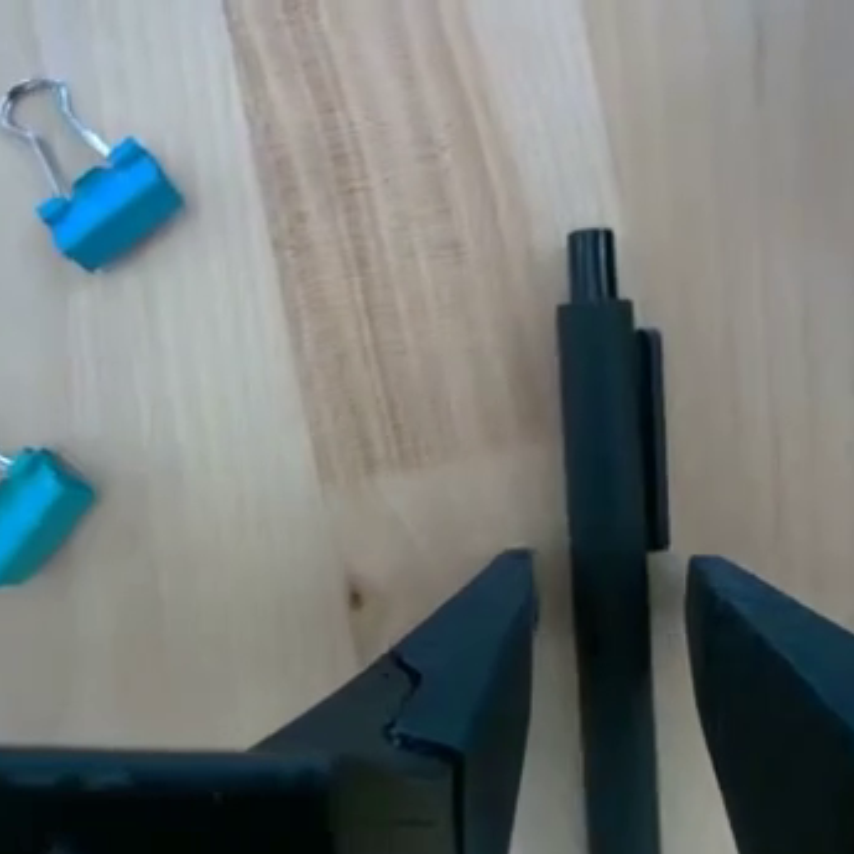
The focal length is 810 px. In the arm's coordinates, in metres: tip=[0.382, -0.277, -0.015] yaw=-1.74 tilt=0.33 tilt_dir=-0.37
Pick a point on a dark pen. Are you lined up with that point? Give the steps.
Dark pen: at (605, 422)
Spot straight below the gripper: (588, 593)
Error right in the image ~ -0.001 m
Error up in the image ~ 0.023 m
Image right, in the arm's axes = (cos(yaw), sin(yaw)) = (cos(-1.74), sin(-1.74)) = (-0.168, -0.986)
Image up, in the arm's axes = (-sin(yaw), cos(yaw)) = (0.986, -0.168)
Move = error right * image right + error up * image up = -0.001 * (-0.168, -0.986) + 0.023 * (0.986, -0.168) = (0.023, -0.003) m
Target = tip + move = (0.382, -0.277) + (0.023, -0.003) = (0.405, -0.280) m
Length of the move = sqrt(0.023**2 + (-0.003)**2) = 0.023 m
Lined up (within 0.02 m)? 0.023 >= 0.02, so no
